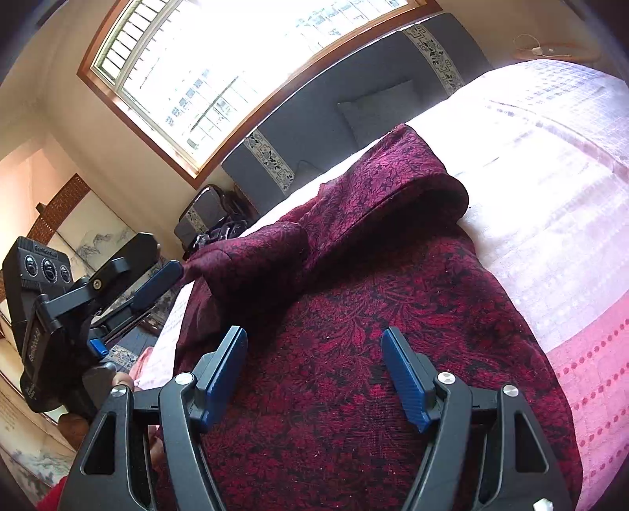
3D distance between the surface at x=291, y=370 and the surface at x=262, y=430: 2.1in
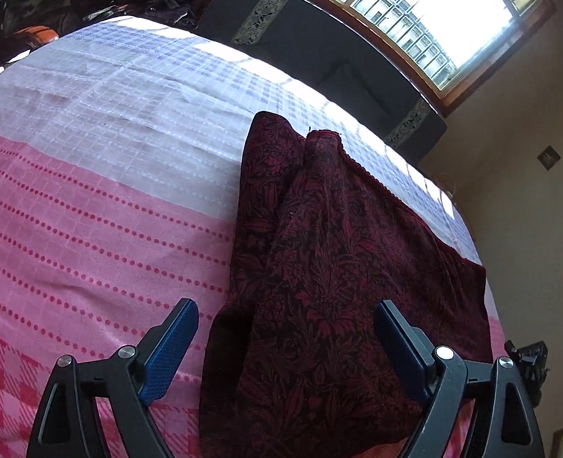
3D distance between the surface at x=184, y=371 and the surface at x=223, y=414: 1.3in
